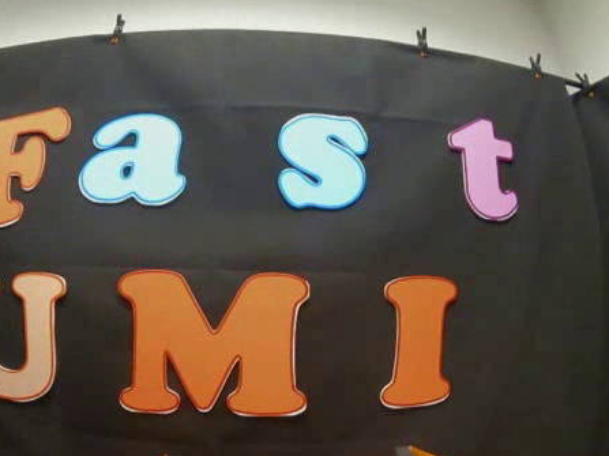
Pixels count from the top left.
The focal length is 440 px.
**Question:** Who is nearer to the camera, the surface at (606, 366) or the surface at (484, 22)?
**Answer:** the surface at (606, 366)

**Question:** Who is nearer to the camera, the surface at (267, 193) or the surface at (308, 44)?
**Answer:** the surface at (267, 193)

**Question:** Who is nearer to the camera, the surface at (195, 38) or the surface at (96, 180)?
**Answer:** the surface at (96, 180)

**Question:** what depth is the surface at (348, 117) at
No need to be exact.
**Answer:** approx. 1003 millimeters

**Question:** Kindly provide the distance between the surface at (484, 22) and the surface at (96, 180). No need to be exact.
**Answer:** approx. 2101 millimeters

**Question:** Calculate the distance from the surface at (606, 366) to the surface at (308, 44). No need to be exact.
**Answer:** approx. 1278 millimeters

